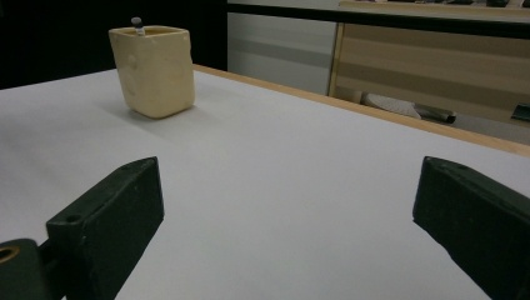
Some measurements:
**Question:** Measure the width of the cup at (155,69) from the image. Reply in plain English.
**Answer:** Width-wise, the cup at (155,69) comes in at 0.099 m.

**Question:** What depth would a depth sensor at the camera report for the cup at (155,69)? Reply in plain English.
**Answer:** In this image, the depth of the cup at (155,69) is roughly 0.341 m.

